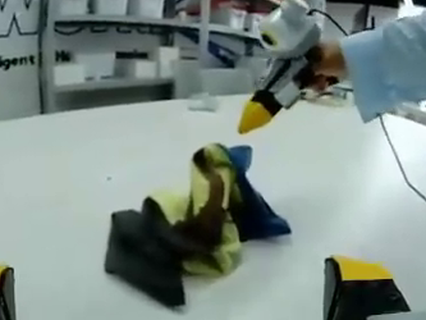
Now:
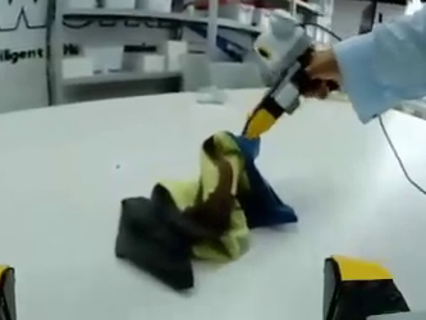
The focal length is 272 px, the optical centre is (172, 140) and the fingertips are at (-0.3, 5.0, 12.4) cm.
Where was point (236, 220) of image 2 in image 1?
[228, 234]
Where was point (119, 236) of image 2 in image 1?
[109, 251]
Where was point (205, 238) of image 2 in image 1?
[196, 253]
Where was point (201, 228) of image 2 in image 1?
[191, 242]
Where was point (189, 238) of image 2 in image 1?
[180, 253]
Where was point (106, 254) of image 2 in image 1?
[96, 269]
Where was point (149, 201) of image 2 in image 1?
[139, 215]
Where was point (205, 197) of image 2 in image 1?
[195, 212]
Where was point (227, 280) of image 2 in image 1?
[219, 296]
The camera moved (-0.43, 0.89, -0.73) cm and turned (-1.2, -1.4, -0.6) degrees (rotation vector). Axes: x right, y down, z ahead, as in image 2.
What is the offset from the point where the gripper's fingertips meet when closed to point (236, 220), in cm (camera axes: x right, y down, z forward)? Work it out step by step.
Match in image 1: (228, 234)
Lens distortion: small
Without the rotation = (228, 234) rotated by (1.2, 1.4, 0.6) degrees = (234, 229)
Parallax in y = 229 - 220 = 9 px, too small to triangulate
Depth by eye: about 32.1 cm
Right of the camera: about 8.0 cm
Down from the camera: about 10.0 cm
From the fingertips = (right, down, depth) - fingertips = (8.0, 10.0, 32.1) - (-0.3, 5.0, 12.4) = (8.3, 5.0, 19.7) cm
Between the fingers? no
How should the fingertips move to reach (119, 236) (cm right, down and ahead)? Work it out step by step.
Match in image 1: (109, 251)
Lens distortion: too large to triangulate
Depth by eye: about 32.1 cm
Right of the camera: about -6.6 cm
Down from the camera: about 12.0 cm
From the fingertips = (right, down, depth) - fingertips = (-6.6, 12.0, 32.1) - (-0.3, 5.0, 12.4) = (-6.3, 7.0, 19.7) cm
Between the fingers? no
